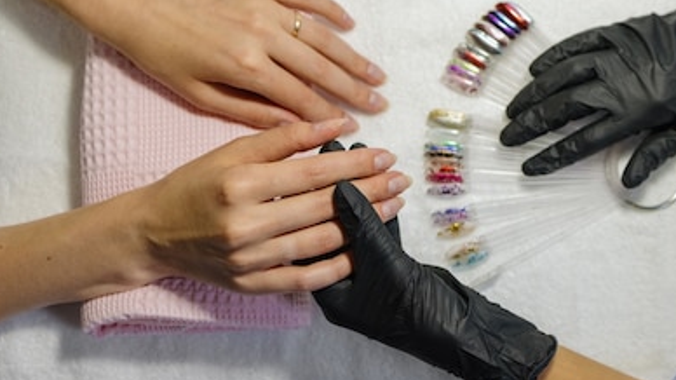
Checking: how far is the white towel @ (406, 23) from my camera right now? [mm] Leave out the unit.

914

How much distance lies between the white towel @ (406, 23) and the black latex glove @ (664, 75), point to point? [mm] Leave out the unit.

157

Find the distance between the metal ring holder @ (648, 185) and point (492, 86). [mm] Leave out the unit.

112

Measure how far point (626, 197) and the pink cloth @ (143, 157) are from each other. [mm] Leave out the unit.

284

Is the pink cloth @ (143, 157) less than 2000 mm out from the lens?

Yes.

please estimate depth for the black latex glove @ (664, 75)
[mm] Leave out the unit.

911

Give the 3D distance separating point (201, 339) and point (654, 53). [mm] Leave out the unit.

318

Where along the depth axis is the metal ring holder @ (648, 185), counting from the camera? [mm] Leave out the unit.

919

